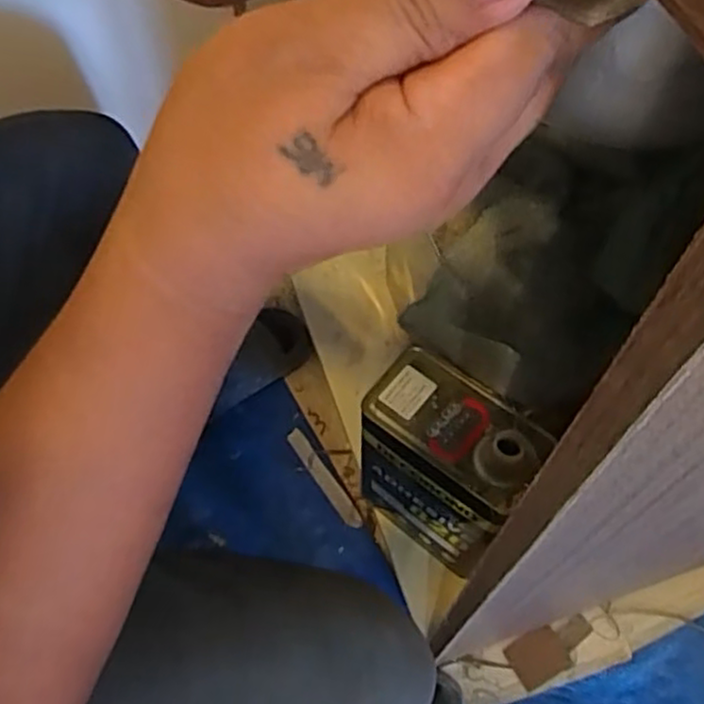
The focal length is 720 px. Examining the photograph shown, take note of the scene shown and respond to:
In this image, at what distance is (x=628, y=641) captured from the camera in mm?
873

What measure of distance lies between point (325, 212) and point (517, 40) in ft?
0.196

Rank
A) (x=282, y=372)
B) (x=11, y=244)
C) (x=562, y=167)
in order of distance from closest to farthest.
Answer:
(x=11, y=244) < (x=562, y=167) < (x=282, y=372)

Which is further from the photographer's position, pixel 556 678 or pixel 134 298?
pixel 556 678

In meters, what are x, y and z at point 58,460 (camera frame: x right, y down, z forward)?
(-0.091, 0.034, 0.223)

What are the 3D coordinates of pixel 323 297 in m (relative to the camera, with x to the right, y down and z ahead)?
(-0.040, -0.075, 0.997)

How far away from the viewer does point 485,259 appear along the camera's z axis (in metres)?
0.645

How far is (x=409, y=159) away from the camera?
16.8 cm

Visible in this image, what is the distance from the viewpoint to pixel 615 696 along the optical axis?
847 millimetres

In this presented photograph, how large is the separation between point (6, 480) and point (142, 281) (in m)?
0.084

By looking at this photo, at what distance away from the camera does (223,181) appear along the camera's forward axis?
176 mm

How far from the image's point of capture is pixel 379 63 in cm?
16.5

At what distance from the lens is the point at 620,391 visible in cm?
22.1

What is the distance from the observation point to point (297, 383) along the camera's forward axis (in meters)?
1.040

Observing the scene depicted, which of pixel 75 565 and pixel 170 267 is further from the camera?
pixel 75 565

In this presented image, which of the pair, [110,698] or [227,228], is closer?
[227,228]

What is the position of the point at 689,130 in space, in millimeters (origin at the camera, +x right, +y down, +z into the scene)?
(141, -93, 301)

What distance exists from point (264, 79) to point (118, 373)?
0.097 meters

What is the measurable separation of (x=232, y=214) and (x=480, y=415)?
1.628 ft

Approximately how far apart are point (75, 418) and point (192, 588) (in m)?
0.194

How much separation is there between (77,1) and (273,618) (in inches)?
26.02

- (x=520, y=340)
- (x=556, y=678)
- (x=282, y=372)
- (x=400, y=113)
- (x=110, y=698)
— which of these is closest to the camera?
(x=400, y=113)

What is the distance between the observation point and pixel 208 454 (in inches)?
38.59
